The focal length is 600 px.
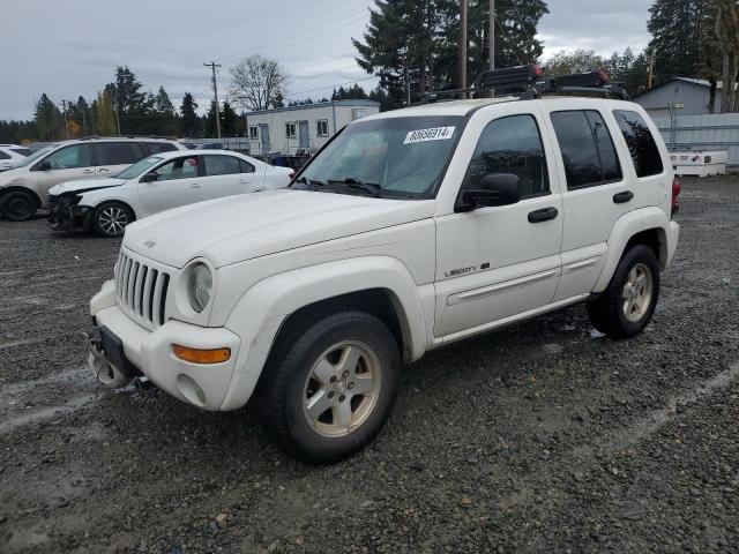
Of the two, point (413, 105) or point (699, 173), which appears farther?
point (699, 173)

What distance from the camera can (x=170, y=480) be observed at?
309cm

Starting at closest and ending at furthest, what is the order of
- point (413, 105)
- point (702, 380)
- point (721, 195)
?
1. point (702, 380)
2. point (413, 105)
3. point (721, 195)

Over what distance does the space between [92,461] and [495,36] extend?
48.6 meters

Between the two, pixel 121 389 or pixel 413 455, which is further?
pixel 121 389

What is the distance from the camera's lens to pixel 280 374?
287 centimetres

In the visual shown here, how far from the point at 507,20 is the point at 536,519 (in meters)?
51.2

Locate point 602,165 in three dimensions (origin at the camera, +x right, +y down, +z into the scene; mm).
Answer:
(1718, -823, 4438)

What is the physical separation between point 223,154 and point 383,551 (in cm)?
1012

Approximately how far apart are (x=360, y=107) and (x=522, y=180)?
1288 inches

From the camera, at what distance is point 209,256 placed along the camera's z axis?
2816 mm

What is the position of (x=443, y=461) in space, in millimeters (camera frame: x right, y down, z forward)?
(399, 988, 3223)

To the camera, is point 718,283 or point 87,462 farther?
point 718,283

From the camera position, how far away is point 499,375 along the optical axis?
4.30m

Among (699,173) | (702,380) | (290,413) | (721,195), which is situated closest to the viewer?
(290,413)

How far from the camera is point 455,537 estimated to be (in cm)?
263

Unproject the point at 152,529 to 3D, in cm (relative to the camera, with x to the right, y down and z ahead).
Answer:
(-98, 114, 271)

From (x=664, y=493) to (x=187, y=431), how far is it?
2601 millimetres

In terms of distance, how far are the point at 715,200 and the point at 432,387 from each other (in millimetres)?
13478

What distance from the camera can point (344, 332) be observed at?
120 inches

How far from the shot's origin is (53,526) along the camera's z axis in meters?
2.74

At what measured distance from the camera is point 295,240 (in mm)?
2949

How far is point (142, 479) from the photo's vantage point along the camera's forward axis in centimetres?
310
